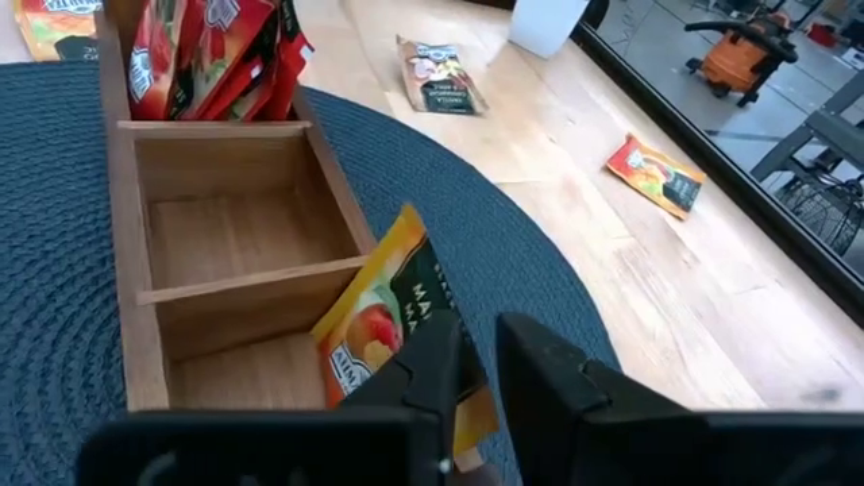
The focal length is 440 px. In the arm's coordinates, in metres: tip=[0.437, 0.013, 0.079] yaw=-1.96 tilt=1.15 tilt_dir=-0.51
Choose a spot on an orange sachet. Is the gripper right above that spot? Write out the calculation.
Orange sachet: at (392, 317)
Spot straight below the gripper: (404, 436)
Gap right in the picture ~ -0.018 m
Gap up in the picture ~ 0.012 m
Picture right, in the arm's axes = (cos(yaw), sin(yaw)) = (cos(-1.96), sin(-1.96)) = (-0.379, -0.925)
Picture up, in the arm's axes = (-sin(yaw), cos(yaw)) = (0.925, -0.379)
Move = gap right * picture right + gap up * picture up = -0.018 * (-0.379, -0.925) + 0.012 * (0.925, -0.379) = (0.018, 0.012) m
New position = tip + move = (0.437, 0.013) + (0.018, 0.012) = (0.455, 0.025) m
Length of the move = sqrt(0.018**2 + 0.012**2) = 0.022 m
Lined up (within 0.02 m)? 0.022 >= 0.02, so no
